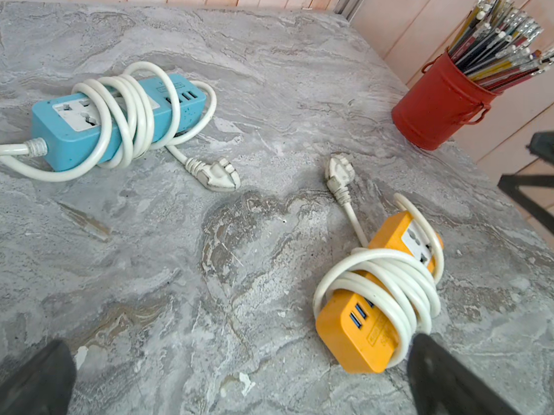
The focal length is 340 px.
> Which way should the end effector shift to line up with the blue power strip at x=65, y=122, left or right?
That's left.
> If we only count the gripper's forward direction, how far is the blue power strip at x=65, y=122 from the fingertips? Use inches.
Roughly 6.8 inches ahead of the tips.
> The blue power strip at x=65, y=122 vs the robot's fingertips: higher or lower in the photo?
In the photo, the blue power strip at x=65, y=122 appears higher than the robot's fingertips.
